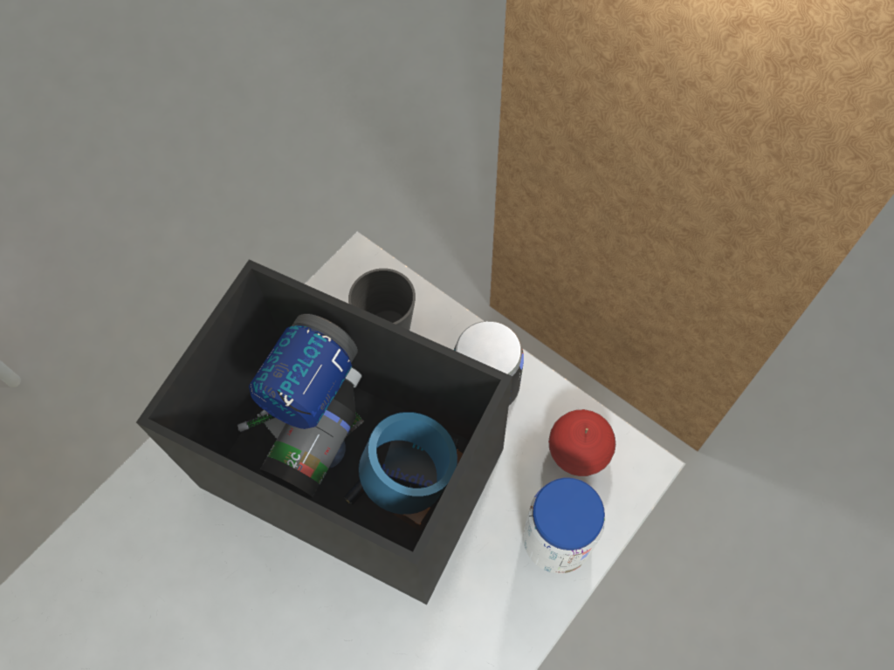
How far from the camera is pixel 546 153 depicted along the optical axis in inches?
53.05

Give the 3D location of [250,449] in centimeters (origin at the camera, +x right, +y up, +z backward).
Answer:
(-23.5, -13.7, -103.2)

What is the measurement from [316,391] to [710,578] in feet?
3.656

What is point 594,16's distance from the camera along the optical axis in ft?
3.492

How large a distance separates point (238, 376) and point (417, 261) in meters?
1.049

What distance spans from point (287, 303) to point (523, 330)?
103.1 centimetres

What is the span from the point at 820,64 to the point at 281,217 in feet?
4.533

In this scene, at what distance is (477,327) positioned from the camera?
0.991 metres

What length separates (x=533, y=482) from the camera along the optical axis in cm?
101.0

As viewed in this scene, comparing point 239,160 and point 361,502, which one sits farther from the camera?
point 239,160

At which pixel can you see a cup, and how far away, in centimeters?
(385, 296), 108.4 centimeters

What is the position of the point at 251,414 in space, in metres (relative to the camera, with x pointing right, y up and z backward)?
(-0.237, -0.097, -1.049)

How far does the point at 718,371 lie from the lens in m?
1.483

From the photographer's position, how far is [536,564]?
959 mm

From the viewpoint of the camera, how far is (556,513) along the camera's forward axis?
2.854ft

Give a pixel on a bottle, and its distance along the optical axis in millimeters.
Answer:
[312,445], 886 millimeters

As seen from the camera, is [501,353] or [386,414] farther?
[386,414]

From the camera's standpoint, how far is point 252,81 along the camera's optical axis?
222.9 cm
